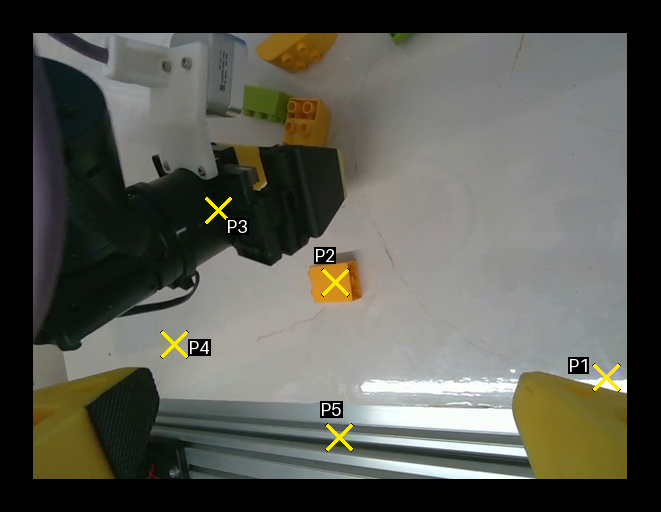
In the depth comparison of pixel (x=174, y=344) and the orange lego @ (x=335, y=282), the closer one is the orange lego @ (x=335, y=282).
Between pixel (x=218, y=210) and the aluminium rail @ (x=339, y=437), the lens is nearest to pixel (x=218, y=210).
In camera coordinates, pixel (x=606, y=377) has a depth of 21 centimetres.
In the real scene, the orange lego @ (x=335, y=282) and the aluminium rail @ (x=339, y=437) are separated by 15 centimetres, point to point.
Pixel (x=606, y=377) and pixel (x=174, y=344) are 43 centimetres apart.
